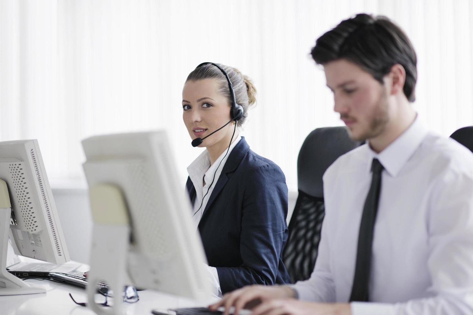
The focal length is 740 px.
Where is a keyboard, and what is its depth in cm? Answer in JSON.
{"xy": [76, 280], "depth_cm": 199.5}
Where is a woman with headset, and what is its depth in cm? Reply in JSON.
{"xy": [233, 183], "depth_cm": 204.2}
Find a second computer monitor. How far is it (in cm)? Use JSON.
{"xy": [146, 212], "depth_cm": 144.2}
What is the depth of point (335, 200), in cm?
167.5
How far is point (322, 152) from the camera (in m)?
1.98
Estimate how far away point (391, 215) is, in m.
1.53
